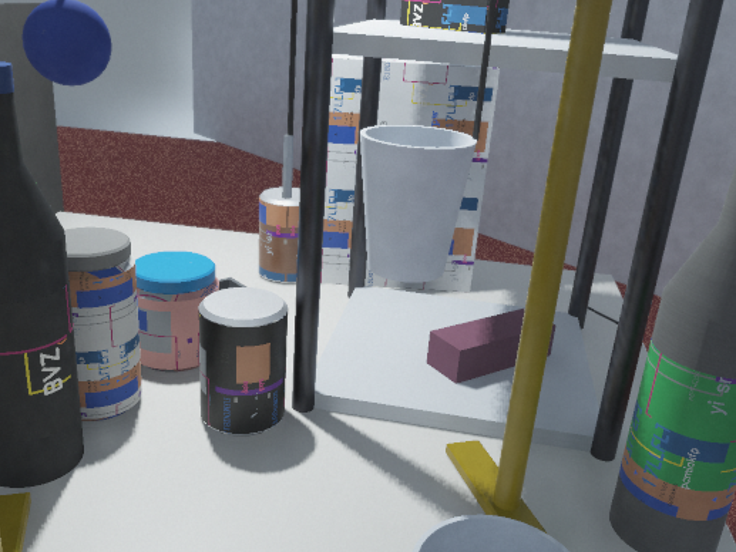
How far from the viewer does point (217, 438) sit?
24.15 inches

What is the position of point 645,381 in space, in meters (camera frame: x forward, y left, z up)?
(0.506, -0.191, -0.073)

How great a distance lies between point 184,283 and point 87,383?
0.418 ft

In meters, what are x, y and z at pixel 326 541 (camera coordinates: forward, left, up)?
(0.511, 0.029, -0.186)

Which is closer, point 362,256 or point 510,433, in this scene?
point 510,433

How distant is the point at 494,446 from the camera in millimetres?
635

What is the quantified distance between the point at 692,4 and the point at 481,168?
40.6 cm

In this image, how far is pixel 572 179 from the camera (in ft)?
1.466

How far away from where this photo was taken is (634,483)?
0.519 meters

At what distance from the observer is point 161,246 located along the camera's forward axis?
1.028 m

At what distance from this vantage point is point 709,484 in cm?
49.0

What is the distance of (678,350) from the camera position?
1.551ft

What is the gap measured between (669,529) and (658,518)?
0.010 meters

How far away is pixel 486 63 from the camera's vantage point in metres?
0.411

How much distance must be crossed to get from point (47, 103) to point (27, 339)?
0.691 meters

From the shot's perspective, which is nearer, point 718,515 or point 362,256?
point 718,515

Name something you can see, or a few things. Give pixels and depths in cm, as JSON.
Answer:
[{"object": "jar", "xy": [171, 308], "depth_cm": 67.8}, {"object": "bottle", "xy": [16, 295], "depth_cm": 48.4}, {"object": "ball", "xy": [67, 41], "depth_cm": 32.8}]
